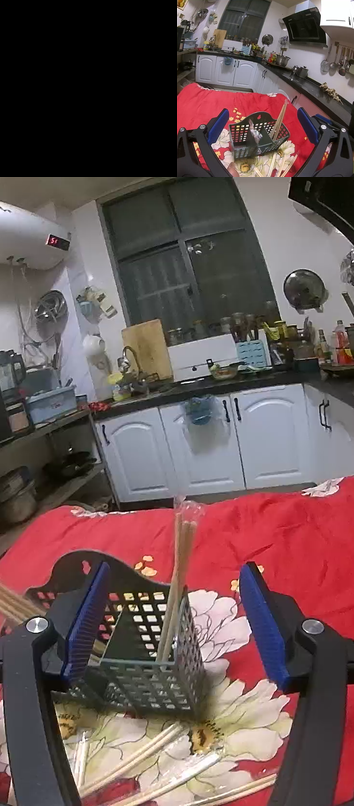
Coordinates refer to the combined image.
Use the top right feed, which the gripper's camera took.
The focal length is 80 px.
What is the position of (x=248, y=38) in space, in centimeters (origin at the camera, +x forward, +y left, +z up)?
(190.5, 42.8, 130.6)

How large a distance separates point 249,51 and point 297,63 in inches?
48.03

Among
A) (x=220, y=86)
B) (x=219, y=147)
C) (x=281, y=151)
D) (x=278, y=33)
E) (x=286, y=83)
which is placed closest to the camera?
(x=219, y=147)

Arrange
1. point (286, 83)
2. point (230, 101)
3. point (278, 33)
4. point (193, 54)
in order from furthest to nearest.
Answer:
point (278, 33), point (193, 54), point (286, 83), point (230, 101)

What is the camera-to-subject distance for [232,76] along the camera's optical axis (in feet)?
5.203

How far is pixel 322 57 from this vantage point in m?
0.951

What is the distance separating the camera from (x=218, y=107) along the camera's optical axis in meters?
0.387

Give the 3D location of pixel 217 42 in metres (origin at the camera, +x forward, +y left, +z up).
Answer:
(1.544, 1.155, 1.106)

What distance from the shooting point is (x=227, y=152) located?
20.4cm

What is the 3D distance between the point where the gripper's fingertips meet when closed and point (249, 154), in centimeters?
18.6

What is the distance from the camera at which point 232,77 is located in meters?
1.601

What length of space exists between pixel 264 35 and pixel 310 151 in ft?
7.595

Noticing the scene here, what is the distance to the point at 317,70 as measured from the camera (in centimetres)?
103.0

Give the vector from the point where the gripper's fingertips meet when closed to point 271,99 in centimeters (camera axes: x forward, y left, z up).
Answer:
(50.3, -5.2, -4.9)

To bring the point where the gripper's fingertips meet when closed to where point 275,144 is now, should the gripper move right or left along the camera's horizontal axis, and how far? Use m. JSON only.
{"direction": "right", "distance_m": 0.040}

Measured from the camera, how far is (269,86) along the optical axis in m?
1.137

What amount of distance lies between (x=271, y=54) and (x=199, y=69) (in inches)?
62.44

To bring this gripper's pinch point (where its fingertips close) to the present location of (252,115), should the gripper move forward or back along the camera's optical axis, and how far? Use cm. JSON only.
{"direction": "forward", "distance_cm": 8.8}

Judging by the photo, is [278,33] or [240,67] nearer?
[240,67]

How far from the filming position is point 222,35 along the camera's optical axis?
1530 millimetres

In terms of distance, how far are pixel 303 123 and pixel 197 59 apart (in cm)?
179.7

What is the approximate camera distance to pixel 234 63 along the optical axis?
1.479 m

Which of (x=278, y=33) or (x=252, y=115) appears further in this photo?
(x=278, y=33)

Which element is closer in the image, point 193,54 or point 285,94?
point 285,94

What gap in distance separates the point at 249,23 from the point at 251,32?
28.9cm

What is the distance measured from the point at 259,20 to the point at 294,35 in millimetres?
1215

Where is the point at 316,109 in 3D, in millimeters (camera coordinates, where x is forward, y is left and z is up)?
(479, -345, -142)
